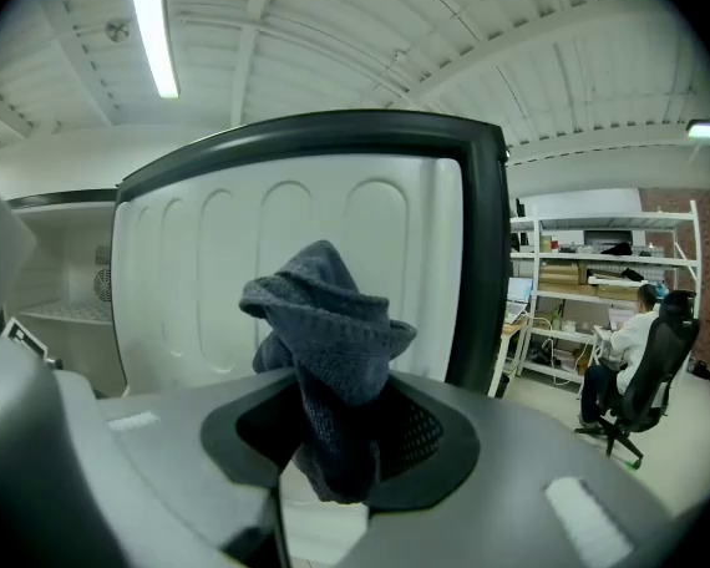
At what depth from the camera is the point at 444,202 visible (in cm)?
9.7

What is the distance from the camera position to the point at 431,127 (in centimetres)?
8.7

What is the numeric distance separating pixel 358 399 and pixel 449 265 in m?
0.082

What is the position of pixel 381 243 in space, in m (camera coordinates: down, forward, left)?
(-0.023, 0.107, -0.016)

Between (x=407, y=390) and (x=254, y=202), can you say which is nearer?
(x=407, y=390)

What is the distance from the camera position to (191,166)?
11.0cm

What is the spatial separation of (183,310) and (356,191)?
173 millimetres

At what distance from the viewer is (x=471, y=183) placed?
0.091m

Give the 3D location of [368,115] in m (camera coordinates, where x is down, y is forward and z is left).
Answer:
(-0.103, 0.091, -0.009)

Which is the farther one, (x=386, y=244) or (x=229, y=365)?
(x=229, y=365)

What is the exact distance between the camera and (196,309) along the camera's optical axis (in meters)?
0.127

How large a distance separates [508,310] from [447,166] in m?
1.928

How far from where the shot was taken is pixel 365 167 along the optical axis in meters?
0.104

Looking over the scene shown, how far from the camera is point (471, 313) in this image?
0.320ft

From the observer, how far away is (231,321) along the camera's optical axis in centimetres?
12.3

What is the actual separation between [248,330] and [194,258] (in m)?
0.077

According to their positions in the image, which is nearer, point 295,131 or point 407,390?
point 407,390

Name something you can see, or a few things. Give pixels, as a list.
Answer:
- dark blue cloth (330,318)
- strip light (153,30)
